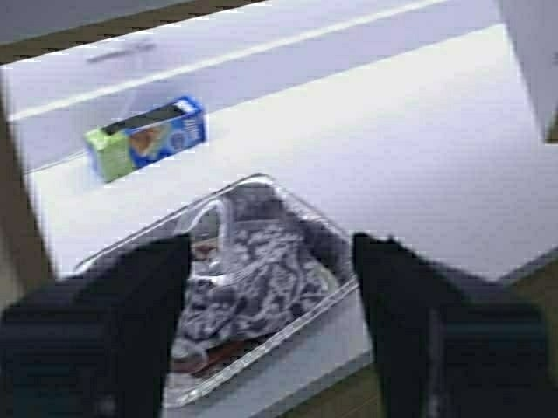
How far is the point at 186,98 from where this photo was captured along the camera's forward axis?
929 millimetres

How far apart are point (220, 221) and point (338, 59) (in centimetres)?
53.2

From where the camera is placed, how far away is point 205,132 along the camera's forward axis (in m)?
0.918

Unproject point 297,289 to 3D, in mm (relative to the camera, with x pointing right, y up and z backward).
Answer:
(21, -91, -656)

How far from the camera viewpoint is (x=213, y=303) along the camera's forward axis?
0.633m

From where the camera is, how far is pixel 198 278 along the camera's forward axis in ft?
2.164

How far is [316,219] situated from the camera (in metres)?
0.717

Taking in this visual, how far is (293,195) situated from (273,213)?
4.6 centimetres

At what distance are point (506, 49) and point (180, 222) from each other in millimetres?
792

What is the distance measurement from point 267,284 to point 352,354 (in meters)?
0.122

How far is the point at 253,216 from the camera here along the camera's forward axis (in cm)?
74.3

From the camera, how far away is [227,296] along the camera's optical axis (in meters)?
0.637

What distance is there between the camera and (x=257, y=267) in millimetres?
663

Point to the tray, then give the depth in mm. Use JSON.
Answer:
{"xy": [254, 271], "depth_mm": 659}

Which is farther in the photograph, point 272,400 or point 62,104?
point 62,104

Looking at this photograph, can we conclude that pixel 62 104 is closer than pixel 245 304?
No

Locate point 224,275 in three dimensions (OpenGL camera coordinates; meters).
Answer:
(-0.063, -0.076, -0.658)
